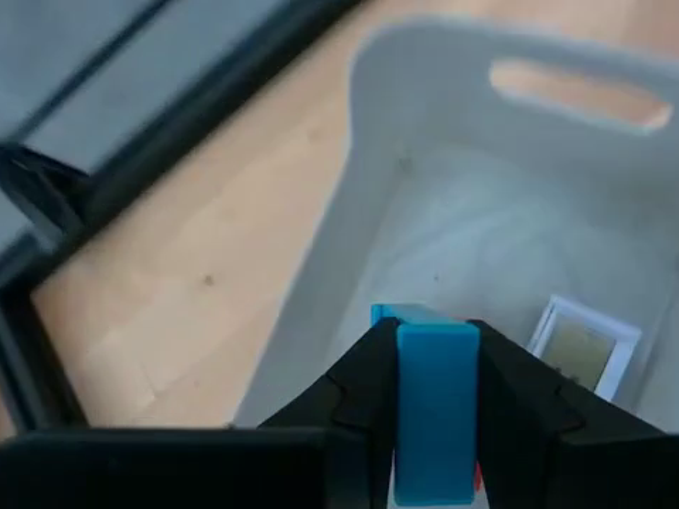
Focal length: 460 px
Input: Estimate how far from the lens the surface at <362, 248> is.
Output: Roughly 20.5 cm.
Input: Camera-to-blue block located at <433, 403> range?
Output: 8.5 cm, roughly.
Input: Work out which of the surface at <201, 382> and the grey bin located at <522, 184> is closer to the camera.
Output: The grey bin located at <522, 184> is the nearer one.
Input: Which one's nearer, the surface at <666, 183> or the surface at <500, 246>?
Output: The surface at <666, 183> is nearer the lens.
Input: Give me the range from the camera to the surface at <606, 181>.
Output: Roughly 18.1 cm.
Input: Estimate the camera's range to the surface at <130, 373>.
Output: The depth is 24.7 cm.
